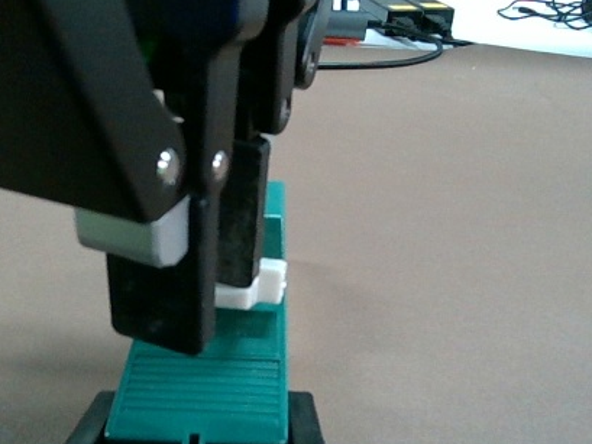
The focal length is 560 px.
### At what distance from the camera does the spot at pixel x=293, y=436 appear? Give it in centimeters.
13.5 centimeters

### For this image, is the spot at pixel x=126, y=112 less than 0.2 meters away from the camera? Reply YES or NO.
YES

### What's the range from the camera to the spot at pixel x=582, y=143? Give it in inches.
15.1 inches

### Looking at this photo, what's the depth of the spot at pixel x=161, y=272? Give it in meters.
0.112 meters

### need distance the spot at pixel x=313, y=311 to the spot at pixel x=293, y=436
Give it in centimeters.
8.1 centimeters

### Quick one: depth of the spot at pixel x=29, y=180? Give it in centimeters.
8.1 centimeters

